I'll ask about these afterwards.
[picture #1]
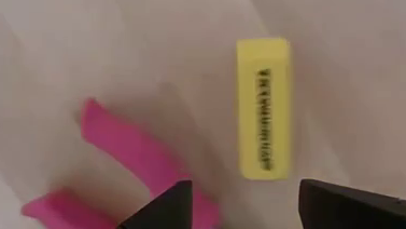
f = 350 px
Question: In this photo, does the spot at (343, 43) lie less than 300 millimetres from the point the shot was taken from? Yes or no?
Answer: yes

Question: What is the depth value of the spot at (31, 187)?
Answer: approximately 168 millimetres

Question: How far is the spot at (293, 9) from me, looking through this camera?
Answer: approximately 147 millimetres

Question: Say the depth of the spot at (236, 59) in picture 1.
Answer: approximately 151 millimetres

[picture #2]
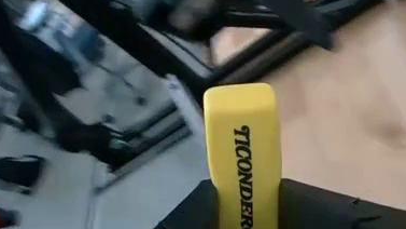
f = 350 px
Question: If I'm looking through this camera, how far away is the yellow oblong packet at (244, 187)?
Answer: approximately 96 millimetres

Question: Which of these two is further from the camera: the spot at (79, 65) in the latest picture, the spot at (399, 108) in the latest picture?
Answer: the spot at (79, 65) in the latest picture

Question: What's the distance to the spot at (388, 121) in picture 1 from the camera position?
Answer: approximately 152 millimetres

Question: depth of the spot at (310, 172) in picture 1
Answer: approximately 158 millimetres

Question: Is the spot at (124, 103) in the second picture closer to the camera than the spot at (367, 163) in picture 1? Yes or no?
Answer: no

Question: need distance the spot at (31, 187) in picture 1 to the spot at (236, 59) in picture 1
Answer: approximately 113 millimetres

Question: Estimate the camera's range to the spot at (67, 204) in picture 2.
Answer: approximately 2761 millimetres

